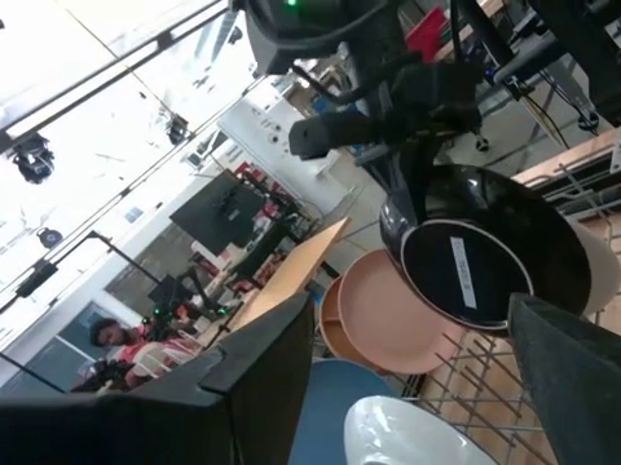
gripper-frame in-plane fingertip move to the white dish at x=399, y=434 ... right by 0.6 centimeters / down by 17.3 centimeters
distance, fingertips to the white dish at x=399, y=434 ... 21.6 centimeters
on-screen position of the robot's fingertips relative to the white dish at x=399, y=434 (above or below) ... above
